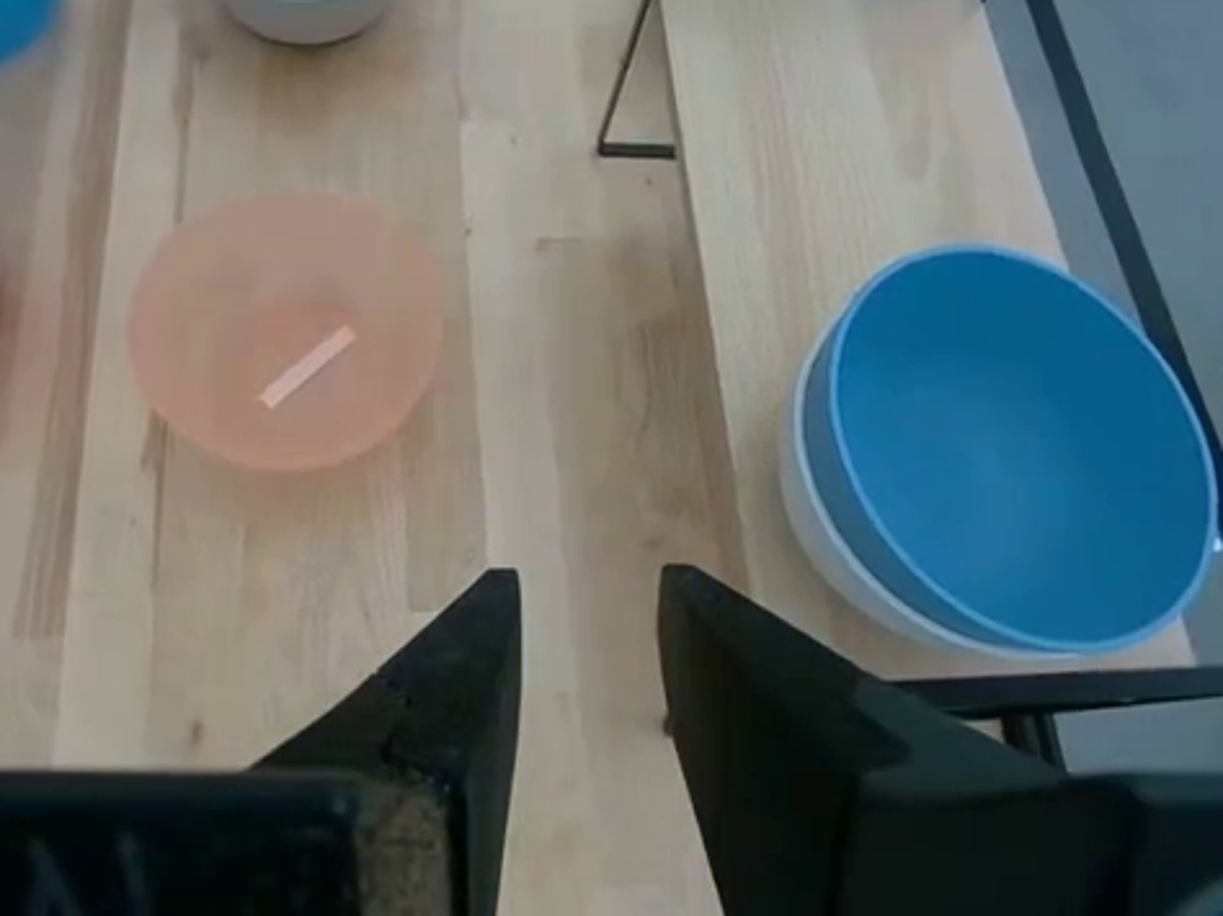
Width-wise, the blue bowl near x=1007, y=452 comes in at 14.8 centimetres.
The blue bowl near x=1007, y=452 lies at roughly 34.3 centimetres from the camera.
